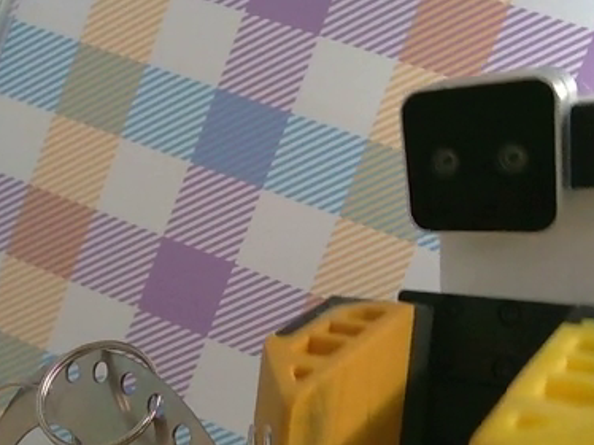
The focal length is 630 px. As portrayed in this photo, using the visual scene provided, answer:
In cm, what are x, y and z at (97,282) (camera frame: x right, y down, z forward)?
(-23.1, 6.9, 70.3)

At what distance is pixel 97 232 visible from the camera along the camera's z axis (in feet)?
2.320

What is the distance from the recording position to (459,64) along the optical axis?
683 mm

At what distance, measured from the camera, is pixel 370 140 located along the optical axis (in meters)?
0.686

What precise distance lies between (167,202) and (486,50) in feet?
1.239

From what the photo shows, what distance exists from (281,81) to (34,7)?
0.312m

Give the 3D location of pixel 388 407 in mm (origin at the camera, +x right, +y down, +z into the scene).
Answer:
(22, 46, 153)

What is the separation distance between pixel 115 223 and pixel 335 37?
0.320m

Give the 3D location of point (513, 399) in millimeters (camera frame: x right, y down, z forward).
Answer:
(37, 30, 108)

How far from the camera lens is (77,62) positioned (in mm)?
722

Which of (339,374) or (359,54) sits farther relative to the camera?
(359,54)

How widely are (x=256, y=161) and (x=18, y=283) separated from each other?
31.7 cm

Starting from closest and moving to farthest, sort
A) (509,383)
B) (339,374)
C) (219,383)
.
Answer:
(339,374)
(509,383)
(219,383)

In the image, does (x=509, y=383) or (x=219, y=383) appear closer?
(x=509, y=383)

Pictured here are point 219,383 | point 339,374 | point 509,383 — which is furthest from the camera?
point 219,383

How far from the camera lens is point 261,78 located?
2.300ft

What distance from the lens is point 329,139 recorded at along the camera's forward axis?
0.690 metres

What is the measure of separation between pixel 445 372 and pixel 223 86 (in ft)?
1.885

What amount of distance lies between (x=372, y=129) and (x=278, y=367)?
577mm

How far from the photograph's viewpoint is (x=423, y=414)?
17.6 centimetres

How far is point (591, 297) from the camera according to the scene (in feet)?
0.564

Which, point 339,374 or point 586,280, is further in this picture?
point 586,280

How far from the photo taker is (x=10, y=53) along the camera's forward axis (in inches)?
28.72
